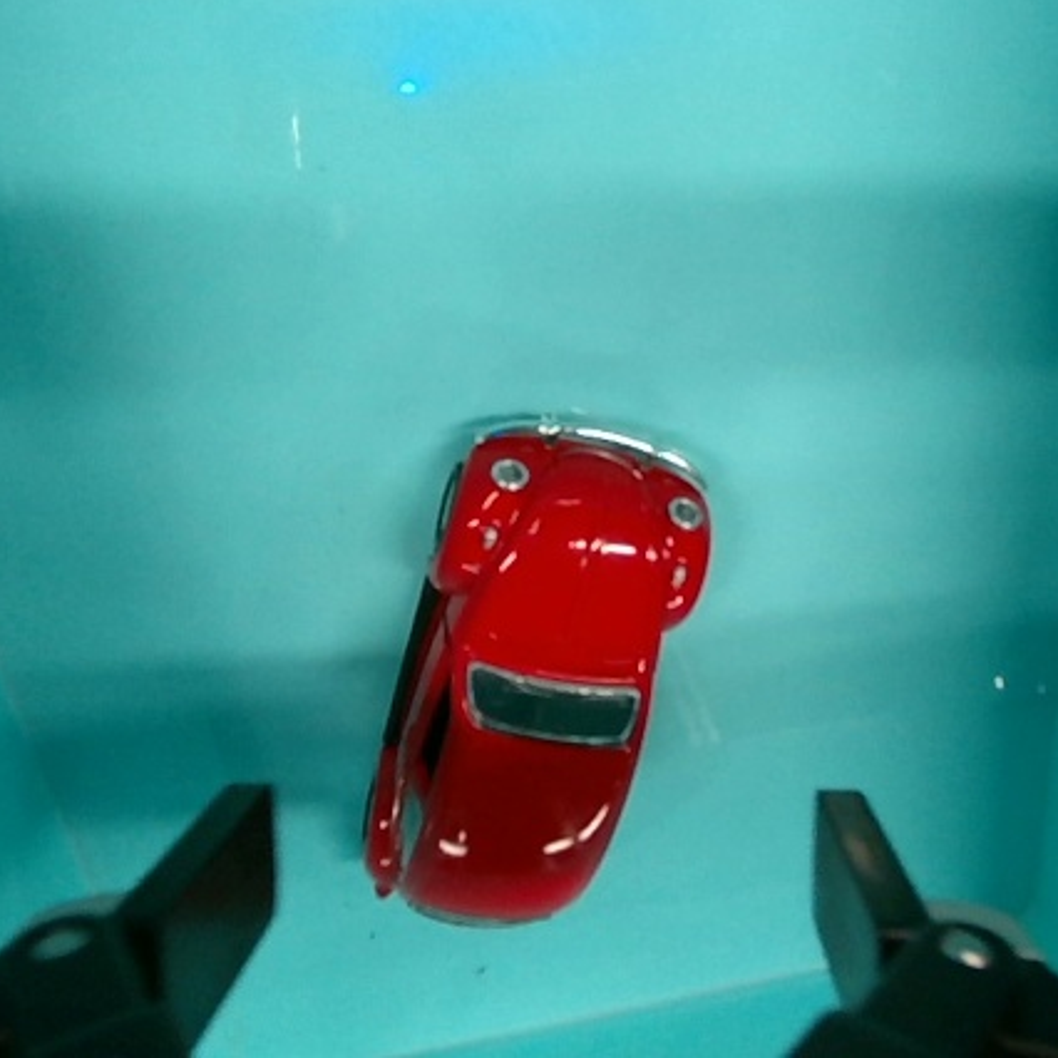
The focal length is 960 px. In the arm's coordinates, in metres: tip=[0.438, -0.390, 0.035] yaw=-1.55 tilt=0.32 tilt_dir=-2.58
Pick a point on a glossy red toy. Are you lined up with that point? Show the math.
Glossy red toy: at (574, 525)
Where the gripper would land: (552, 809)
Offset right in the picture ≈ 0.007 m
Offset up in the picture ≈ 0.047 m
Picture right, in the arm's axes = (cos(yaw), sin(yaw)) = (cos(-1.55), sin(-1.55)) = (0.021, -1.000)
Picture up, in the arm's axes = (-sin(yaw), cos(yaw)) = (1.000, 0.021)
Move = offset right × picture right + offset up × picture up = 0.007 × (0.021, -1.000) + 0.047 × (1.000, 0.021) = (0.047, -0.006) m
Target = tip + move = (0.438, -0.390) + (0.047, -0.006) = (0.485, -0.396) m
Length of the move = √(0.047² + (-0.006)²) = 0.047 m
Lined up (within 0.02 m)? 0.047 ≥ 0.02, so no
